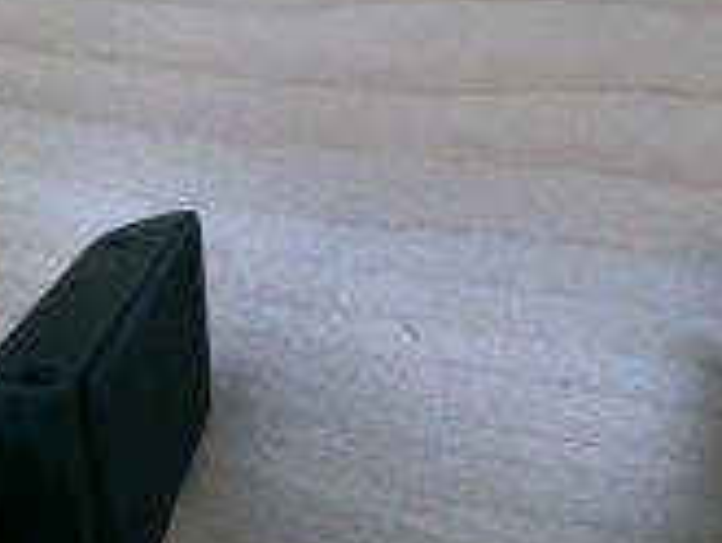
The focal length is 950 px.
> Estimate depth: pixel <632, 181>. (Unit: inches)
about 4.7 inches
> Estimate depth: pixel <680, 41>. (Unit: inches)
about 5.1 inches
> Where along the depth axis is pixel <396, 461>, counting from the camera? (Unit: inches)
about 4.1 inches
